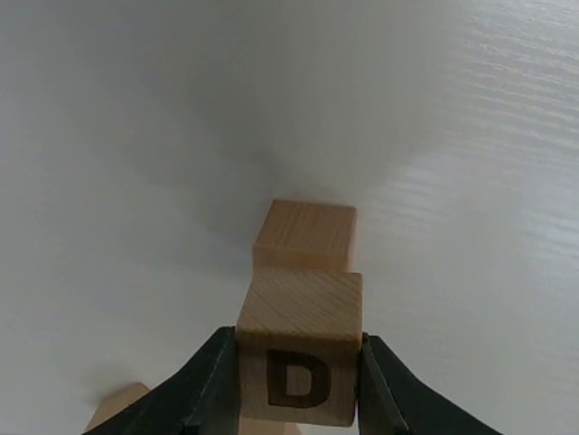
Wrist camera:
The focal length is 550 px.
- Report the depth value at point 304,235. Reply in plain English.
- About 0.168 meters.
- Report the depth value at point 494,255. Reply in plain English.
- About 0.185 meters.
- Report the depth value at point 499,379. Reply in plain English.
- About 0.212 meters.
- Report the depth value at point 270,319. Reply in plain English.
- About 0.136 meters.
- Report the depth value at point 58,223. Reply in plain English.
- About 0.210 meters.
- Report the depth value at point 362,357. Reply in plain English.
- About 0.124 meters.
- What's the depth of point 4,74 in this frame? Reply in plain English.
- About 0.182 meters from the camera.
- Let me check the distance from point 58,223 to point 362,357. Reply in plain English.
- 0.138 meters or so.
